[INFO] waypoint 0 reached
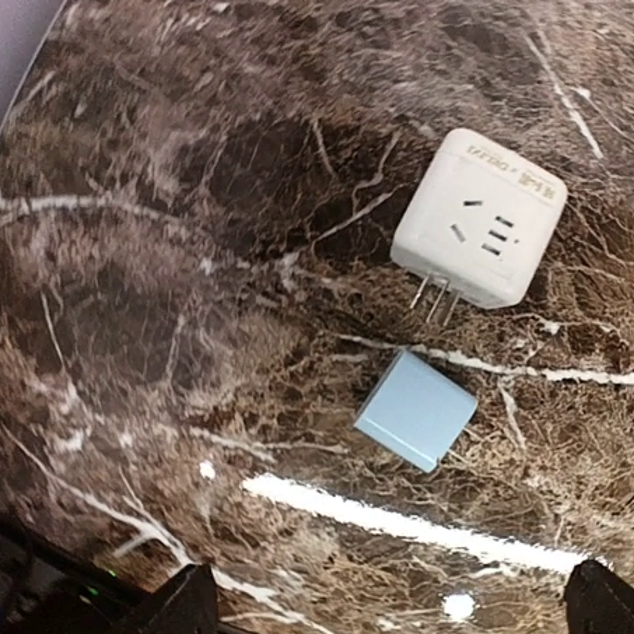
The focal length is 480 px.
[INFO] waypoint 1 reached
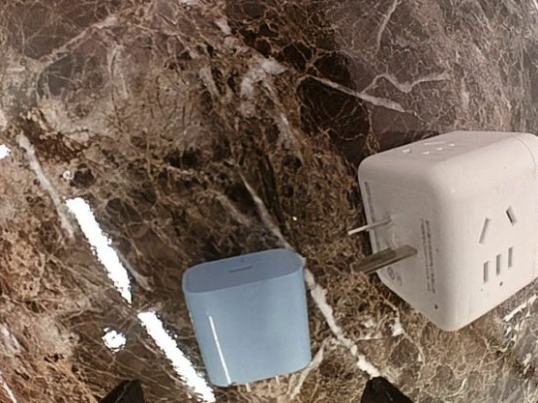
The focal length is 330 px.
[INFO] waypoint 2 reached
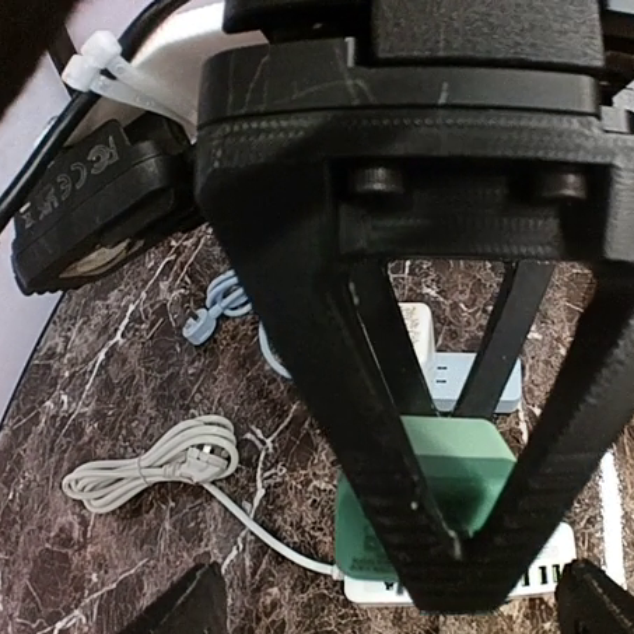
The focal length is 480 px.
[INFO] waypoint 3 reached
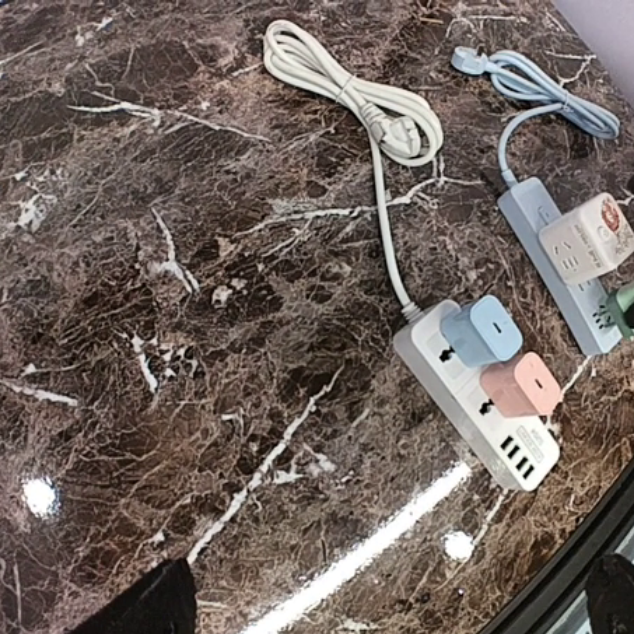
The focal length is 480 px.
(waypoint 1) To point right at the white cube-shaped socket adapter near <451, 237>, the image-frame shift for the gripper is up.
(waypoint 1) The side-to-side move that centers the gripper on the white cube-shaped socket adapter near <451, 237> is 2.1in to the right.
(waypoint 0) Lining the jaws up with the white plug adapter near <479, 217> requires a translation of 1.3in to the right and 2.2in up.
